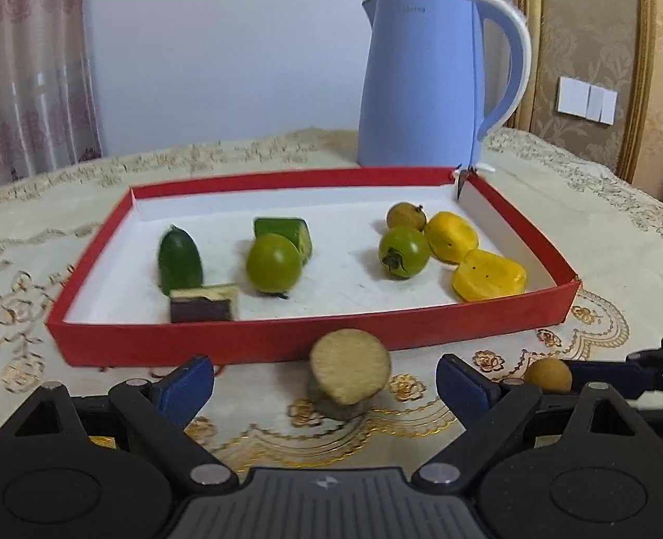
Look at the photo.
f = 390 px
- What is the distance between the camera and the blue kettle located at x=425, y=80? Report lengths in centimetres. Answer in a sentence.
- The blue kettle located at x=425, y=80 is at a depth of 37.7 centimetres.
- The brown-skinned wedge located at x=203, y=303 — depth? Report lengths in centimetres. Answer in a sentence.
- The brown-skinned wedge located at x=203, y=303 has a depth from the camera of 18.4 centimetres.
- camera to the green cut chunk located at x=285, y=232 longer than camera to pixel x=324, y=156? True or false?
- false
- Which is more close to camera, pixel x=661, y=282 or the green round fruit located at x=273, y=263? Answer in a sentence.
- Pixel x=661, y=282 and the green round fruit located at x=273, y=263 differ in depth, and the closer of them is the green round fruit located at x=273, y=263.
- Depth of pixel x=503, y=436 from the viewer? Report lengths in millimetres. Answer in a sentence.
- From where the picture was taken, pixel x=503, y=436 is about 69 millimetres away.
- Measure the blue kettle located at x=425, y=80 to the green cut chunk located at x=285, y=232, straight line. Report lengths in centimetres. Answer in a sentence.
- The distance from the blue kettle located at x=425, y=80 to the green cut chunk located at x=285, y=232 is 25.5 centimetres.
